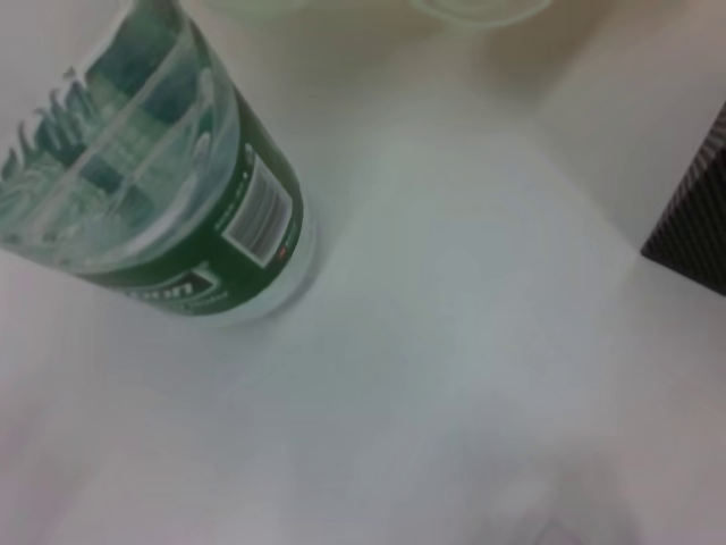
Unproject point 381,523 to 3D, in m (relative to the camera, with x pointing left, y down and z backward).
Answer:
(-0.003, 0.073, -0.202)

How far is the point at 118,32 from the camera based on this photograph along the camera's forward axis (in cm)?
11.3

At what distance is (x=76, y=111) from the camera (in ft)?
0.369

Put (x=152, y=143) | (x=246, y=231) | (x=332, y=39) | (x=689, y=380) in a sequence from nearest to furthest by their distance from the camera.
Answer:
(x=152, y=143)
(x=246, y=231)
(x=689, y=380)
(x=332, y=39)

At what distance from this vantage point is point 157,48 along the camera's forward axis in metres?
0.121

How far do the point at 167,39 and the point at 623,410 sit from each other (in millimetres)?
156

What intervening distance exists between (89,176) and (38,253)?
23 millimetres

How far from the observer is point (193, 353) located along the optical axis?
22.3cm

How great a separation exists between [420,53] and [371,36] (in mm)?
19

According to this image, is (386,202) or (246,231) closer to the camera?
(246,231)

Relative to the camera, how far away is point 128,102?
0.389 ft

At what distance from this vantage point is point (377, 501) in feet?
0.668

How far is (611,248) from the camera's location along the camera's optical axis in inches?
8.30

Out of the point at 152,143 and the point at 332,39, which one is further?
the point at 332,39

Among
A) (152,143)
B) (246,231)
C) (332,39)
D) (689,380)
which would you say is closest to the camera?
(152,143)

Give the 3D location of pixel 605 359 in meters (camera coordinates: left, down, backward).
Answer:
(-0.069, 0.025, -0.203)

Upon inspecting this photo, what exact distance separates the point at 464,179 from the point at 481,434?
80 mm

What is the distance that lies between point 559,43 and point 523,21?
1.5 centimetres

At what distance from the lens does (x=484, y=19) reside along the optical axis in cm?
23.5

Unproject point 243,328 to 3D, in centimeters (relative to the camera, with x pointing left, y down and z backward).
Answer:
(4.1, 1.8, -22.3)

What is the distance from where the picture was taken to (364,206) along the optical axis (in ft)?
0.743

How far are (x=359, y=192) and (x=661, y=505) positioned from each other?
12.9cm

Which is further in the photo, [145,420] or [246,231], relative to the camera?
[145,420]
